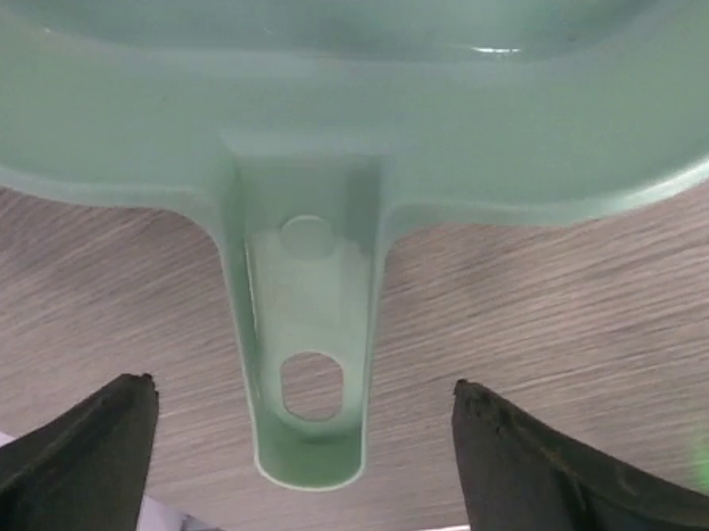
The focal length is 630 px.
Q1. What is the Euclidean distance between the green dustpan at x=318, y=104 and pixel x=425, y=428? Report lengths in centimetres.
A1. Around 14.3 cm.

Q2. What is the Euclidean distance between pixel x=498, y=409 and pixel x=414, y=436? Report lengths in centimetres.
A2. Around 11.6 cm.

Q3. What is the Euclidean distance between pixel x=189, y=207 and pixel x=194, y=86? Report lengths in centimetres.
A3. Around 3.0 cm.

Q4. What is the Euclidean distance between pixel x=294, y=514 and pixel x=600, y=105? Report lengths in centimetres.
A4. Around 26.4 cm.

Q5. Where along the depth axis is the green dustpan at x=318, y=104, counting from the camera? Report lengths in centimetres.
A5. It's 11.2 cm away.

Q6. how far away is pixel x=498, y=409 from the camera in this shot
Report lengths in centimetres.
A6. Its depth is about 11.7 cm.

